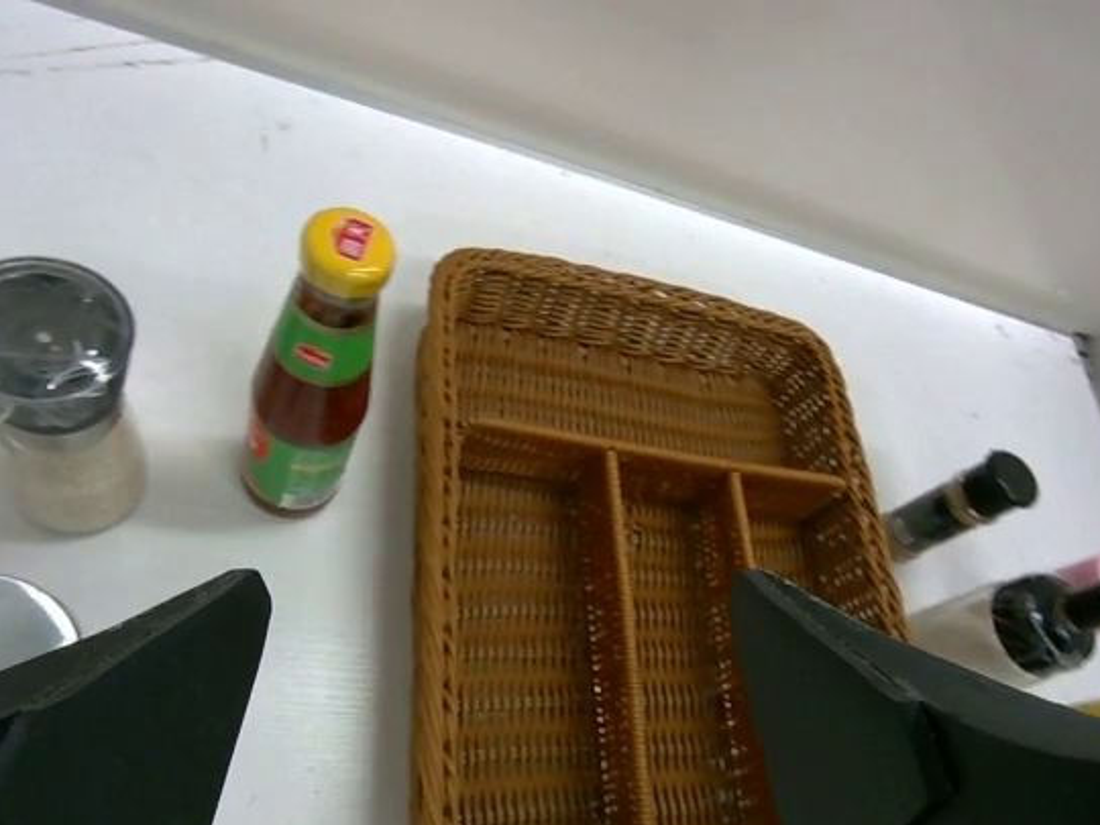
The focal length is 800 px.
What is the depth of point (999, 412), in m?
0.707
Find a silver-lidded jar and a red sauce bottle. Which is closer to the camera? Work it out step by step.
Silver-lidded jar: pixel (35, 331), depth ~ 28.3 cm
Red sauce bottle: pixel (316, 365), depth ~ 31.2 cm
Comparison: 28.3 < 31.2
Answer: silver-lidded jar
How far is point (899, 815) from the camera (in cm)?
8.3
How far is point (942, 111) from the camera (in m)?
0.610
